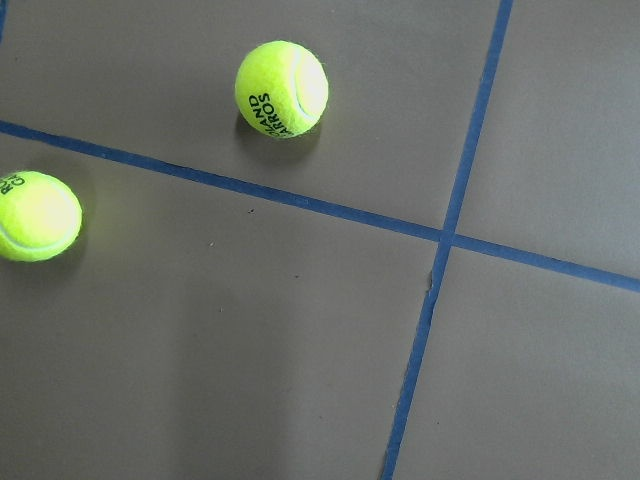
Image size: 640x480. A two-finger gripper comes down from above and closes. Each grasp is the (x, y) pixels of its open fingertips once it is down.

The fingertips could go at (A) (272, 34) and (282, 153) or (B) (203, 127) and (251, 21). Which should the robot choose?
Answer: A

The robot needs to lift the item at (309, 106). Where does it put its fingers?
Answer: [[225, 113], [339, 75]]

